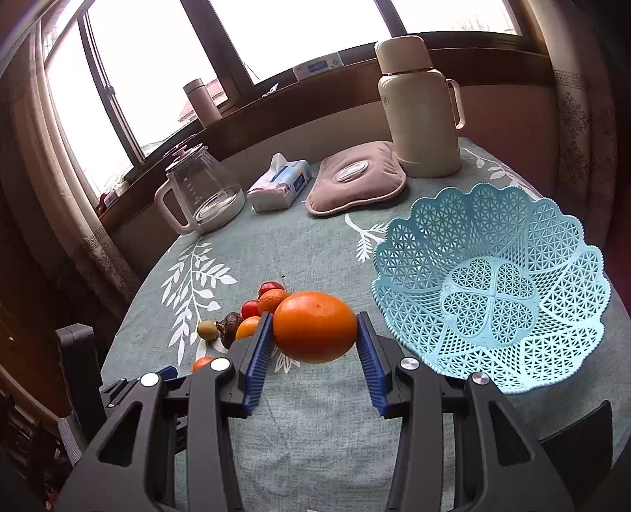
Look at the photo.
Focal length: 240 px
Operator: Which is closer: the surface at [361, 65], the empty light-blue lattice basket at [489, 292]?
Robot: the empty light-blue lattice basket at [489, 292]
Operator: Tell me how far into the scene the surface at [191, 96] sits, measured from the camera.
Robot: 523 mm
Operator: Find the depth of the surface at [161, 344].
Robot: 304 mm
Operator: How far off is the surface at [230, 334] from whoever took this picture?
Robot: 238 mm
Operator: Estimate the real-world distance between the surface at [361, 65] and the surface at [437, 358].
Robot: 631 mm
